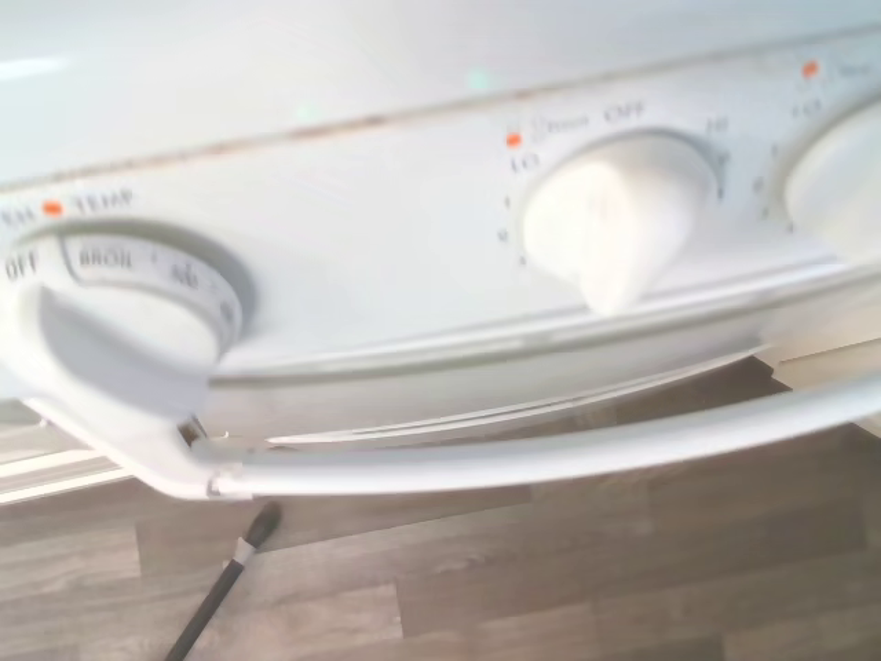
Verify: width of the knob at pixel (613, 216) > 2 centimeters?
Yes.
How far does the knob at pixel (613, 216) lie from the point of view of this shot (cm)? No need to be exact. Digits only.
20
